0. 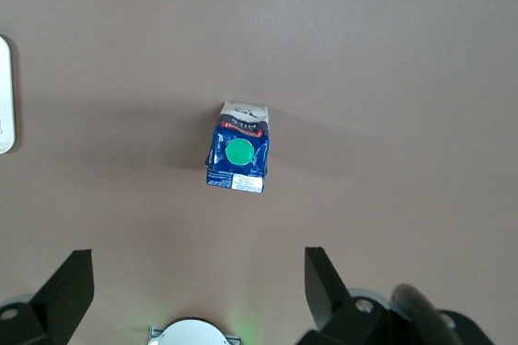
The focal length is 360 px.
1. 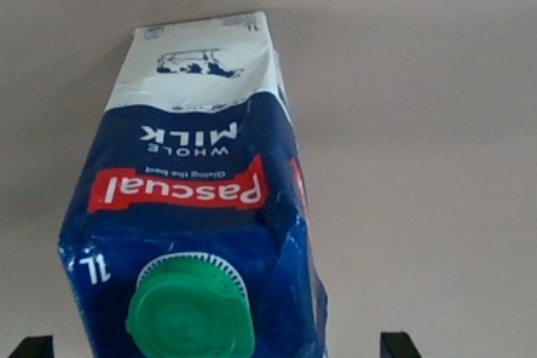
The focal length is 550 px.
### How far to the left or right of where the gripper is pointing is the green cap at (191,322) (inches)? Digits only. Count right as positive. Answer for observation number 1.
-0.2

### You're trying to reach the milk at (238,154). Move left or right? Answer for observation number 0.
right

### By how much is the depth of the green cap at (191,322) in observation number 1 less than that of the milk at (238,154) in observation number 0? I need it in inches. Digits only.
11.6

